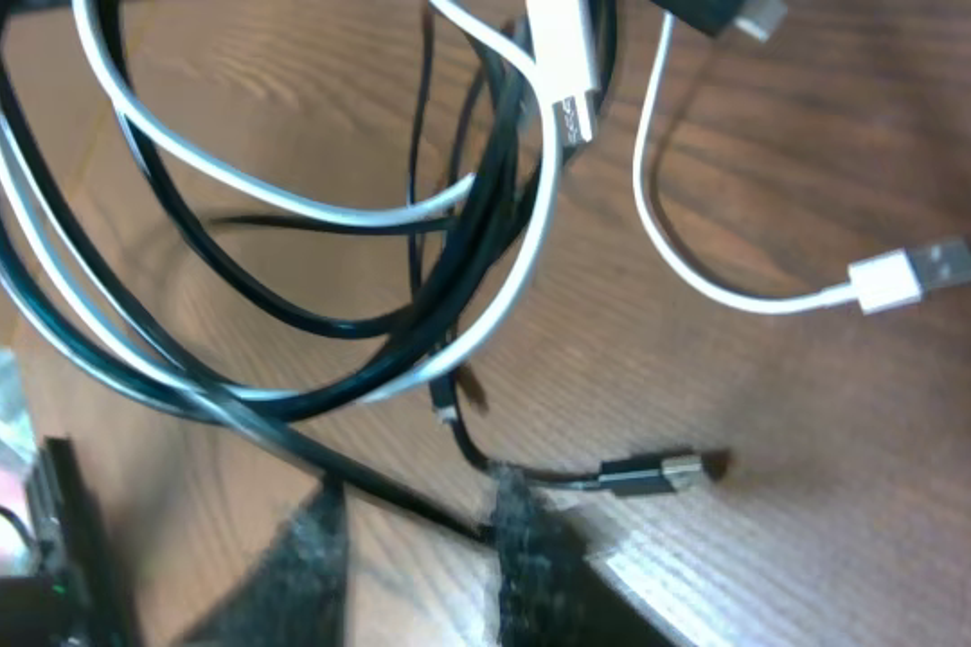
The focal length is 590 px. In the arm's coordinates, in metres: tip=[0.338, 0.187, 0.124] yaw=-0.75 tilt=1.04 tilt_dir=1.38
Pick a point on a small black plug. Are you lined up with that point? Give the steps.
Small black plug: at (657, 471)
Going straight down, the gripper lands at: (680, 548)
Gap right in the image ≈ -0.003 m
Gap up in the image ≈ 0.024 m
Image right, in the arm's axes = (cos(yaw), sin(yaw)) = (cos(-0.75), sin(-0.75)) = (0.732, -0.682)
Image up, in the arm's axes = (-sin(yaw), cos(yaw)) = (0.682, 0.732)
Move = gap right × image right + gap up × image up = -0.003 × (0.732, -0.682) + 0.024 × (0.682, 0.732) = (0.014, 0.020) m
Target = tip + move = (0.338, 0.187) + (0.014, 0.020) = (0.352, 0.207) m
Length of the move = √(0.014² + 0.020²) = 0.024 m
Lined up (within 0.02 m)? 0.024 ≥ 0.02, so no
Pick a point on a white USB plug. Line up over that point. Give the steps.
White USB plug: at (917, 275)
Going straight down, the gripper lands at: (680, 548)
Gap right in the image ≈ 0.077 m
Gap up in the image ≈ 0.070 m
Image right, in the arm's axes = (cos(yaw), sin(yaw)) = (cos(-0.75), sin(-0.75)) = (0.732, -0.682)
Image up, in the arm's axes = (-sin(yaw), cos(yaw)) = (0.682, 0.732)
Move = gap right × image right + gap up × image up = 0.077 × (0.732, -0.682) + 0.070 × (0.682, 0.732) = (0.104, -0.001) m
Target = tip + move = (0.338, 0.187) + (0.104, -0.001) = (0.442, 0.186) m
Length of the move = √(0.104² + (-0.001)²) = 0.104 m
Lined up before moving (within 0.02 m)? 0.104 ≥ 0.02, so no
